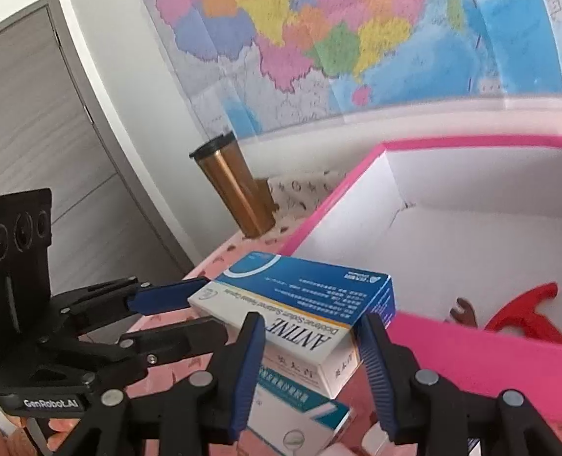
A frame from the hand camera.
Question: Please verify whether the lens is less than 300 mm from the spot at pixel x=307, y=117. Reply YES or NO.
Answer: NO

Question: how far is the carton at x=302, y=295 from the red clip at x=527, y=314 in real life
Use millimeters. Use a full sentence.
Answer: The real-world distance between the red clip at x=527, y=314 and the carton at x=302, y=295 is approximately 200 mm.

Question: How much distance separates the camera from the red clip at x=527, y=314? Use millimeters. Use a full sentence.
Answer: The scene depth at the red clip at x=527, y=314 is 178 mm.

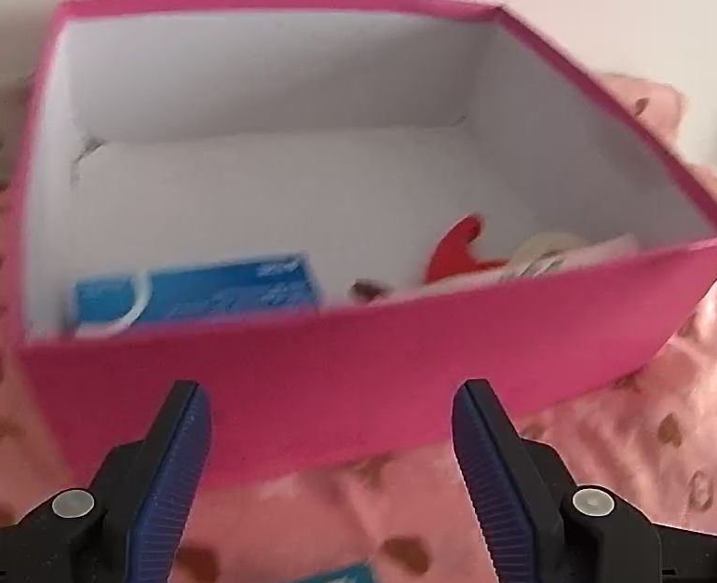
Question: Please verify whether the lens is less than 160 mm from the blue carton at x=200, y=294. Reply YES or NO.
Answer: NO

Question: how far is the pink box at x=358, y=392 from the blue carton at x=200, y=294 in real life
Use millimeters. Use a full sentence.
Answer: The real-world distance between the blue carton at x=200, y=294 and the pink box at x=358, y=392 is approximately 93 mm.

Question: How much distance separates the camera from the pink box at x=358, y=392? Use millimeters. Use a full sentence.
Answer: The scene depth at the pink box at x=358, y=392 is 185 mm.

